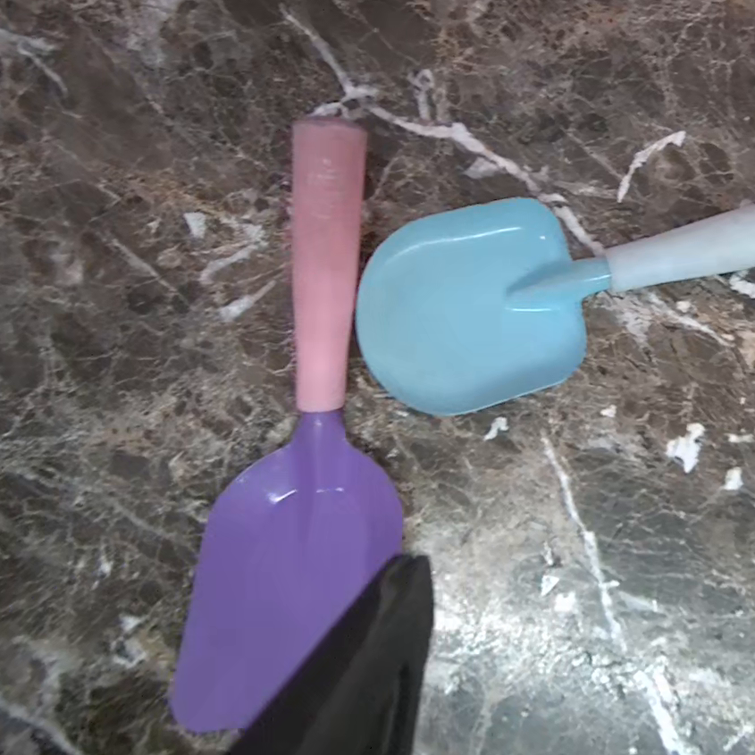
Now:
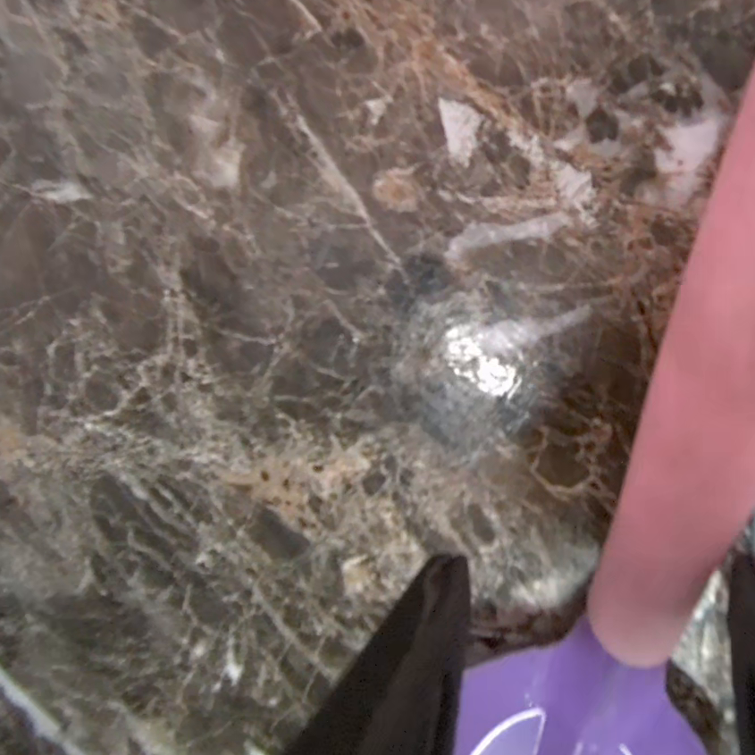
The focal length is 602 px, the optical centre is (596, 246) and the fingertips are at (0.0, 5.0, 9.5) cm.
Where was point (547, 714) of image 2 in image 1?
[298, 487]
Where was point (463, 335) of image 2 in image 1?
[215, 314]
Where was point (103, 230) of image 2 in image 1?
out of view
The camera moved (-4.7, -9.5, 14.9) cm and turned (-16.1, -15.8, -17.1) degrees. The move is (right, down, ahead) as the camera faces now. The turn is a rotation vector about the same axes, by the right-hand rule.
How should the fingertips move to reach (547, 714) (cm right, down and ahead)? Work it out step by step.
Match in image 1: (298, 487)
Lens distortion: small
Without the rotation = (298, 487) rotated by (16.1, 15.8, 17.1) degrees = (467, 234)
Shift in y = 234 − 714 = -480 px
Pixels from centre = 234 − 246 = -12 px
Depth = (focal length × move down − pixels from centre × move ahead) / shift = (602 × (-9.5) − (-12) × 14.9) / (-480) = (-5719 − (-178.8)) / (-480) = -5540.2 / (-480) = 11.5 cm
Right of the camera ≈ -0.9 cm
Down from the camera ≈ 8.4 cm
From the fingertips = (right, down, depth) − fingertips = (-0.9, 8.4, 11.5) − (0.0, 5.0, 9.5) = (-0.9, 3.4, 2.0) cm
If I closed now, would that point be between the fingertips? no
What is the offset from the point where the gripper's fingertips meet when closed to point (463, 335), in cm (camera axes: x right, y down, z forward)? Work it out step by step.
Match in image 1: (215, 314)
Lens distortion: small
Without the rotation = (215, 314) rotated by (16.1, 15.8, 17.1) degrees = (430, 65)
Shift in y = 65 − 335 = -270 px
Pixels from centre = 65 − 246 = -181 px
Depth = (focal length × move down − pixels from centre × move ahead) / shift = (602 × (-9.5) − (-181) × 14.9) / (-270) = (-5719 − (-2696.9)) / (-270) = -3022.1 / (-270) = 11.2 cm
Right of the camera = (x − centre x) × depth / focal length = (463 − 596) × 11.2 / 602 = -2.5 cm
Down from the camera = (y − centre y) × depth / focal length = (335 − 246) × 11.2 / 602 = 1.7 cm
From the fingertips = (right, down, depth) − fingertips = (-2.5, 1.7, 11.2) − (0.0, 5.0, 9.5) = (-2.5, -3.3, 1.7) cm
If I closed now, would that point be between the fingertips? no
